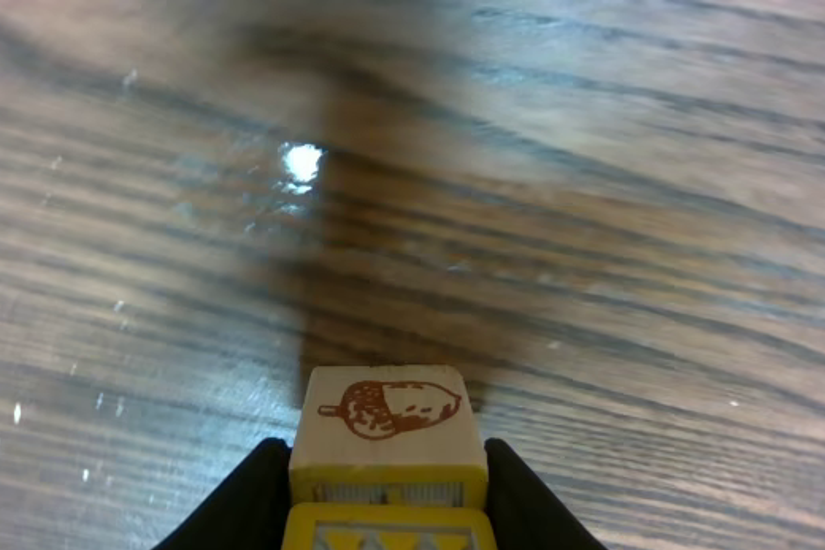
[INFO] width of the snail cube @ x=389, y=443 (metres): 0.029
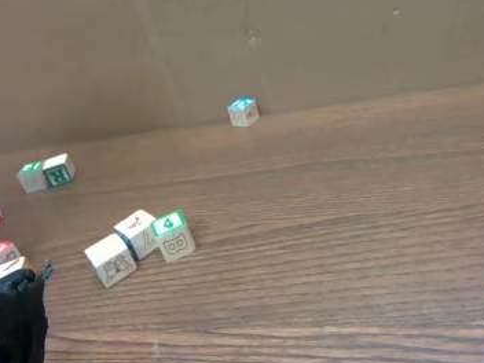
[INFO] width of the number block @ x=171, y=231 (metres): 0.028
